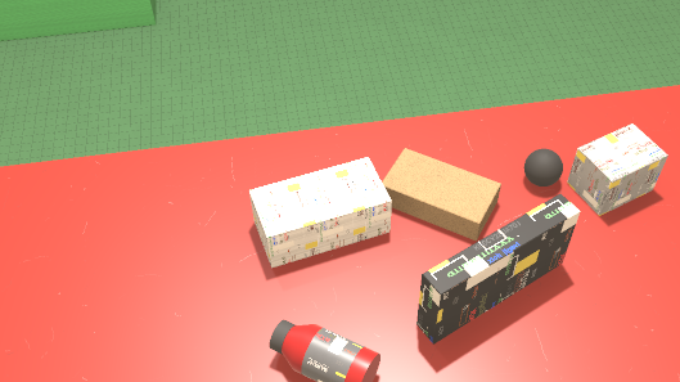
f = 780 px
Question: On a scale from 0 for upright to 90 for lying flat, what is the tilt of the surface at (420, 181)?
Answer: 90 deg

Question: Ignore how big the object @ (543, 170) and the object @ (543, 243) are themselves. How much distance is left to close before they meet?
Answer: 0.07 metres

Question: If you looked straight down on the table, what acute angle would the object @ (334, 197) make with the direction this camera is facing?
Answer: 71 deg

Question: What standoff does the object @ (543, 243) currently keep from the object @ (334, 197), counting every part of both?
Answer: 0.11 metres

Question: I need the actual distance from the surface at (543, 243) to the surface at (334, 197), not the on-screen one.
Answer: 0.22 metres

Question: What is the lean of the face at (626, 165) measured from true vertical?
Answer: 89 deg

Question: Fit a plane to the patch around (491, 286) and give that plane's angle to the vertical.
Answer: 0 deg

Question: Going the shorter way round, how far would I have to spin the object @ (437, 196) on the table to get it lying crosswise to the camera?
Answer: 29 deg

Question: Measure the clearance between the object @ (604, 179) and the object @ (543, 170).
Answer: 0.01 metres

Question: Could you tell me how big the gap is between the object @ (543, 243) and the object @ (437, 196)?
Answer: 0.05 metres

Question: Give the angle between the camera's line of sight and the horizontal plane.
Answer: 49 deg

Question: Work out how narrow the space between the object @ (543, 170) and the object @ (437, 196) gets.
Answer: 0.04 metres

